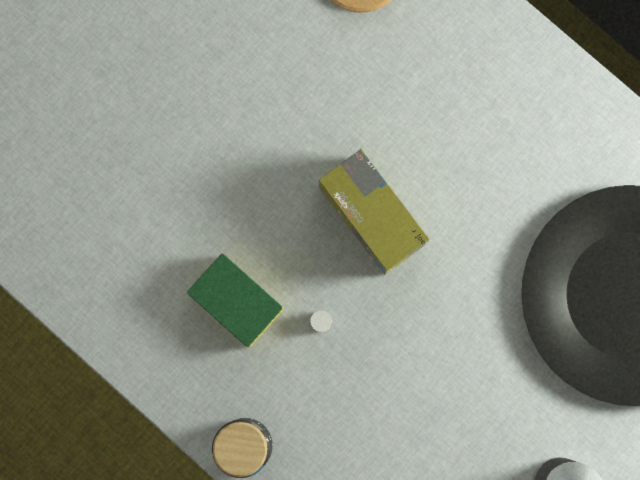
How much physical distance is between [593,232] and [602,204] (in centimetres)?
3.5

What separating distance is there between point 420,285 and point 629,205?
10.54 inches

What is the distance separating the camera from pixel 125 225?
1.73m

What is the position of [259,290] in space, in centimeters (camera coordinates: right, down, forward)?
(-7.1, 5.9, 168.9)

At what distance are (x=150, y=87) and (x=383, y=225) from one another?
1.113ft

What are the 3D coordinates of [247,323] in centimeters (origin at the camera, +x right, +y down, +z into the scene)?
(-8.5, 9.8, 168.6)

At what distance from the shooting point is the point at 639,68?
2627 mm

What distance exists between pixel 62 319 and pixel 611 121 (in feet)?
2.31

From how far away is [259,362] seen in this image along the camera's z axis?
171.6cm

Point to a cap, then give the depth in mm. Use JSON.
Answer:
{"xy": [321, 321], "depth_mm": 1699}

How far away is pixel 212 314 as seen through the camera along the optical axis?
1.69 meters

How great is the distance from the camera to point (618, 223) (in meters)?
1.72

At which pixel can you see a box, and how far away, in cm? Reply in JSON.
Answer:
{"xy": [372, 211], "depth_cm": 166.2}

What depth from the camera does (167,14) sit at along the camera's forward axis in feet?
5.77

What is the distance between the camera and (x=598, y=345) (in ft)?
5.61

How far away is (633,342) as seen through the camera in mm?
1711
